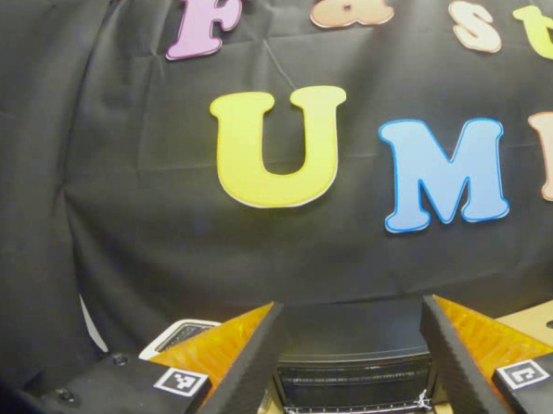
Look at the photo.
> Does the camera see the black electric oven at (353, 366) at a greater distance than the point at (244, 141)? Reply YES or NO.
NO
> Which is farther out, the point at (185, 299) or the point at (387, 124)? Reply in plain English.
The point at (185, 299), by depth.
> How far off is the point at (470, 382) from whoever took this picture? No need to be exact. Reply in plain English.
The camera is 6 cm from the point at (470, 382).
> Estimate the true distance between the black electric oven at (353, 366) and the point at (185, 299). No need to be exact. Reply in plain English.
Around 55 cm.
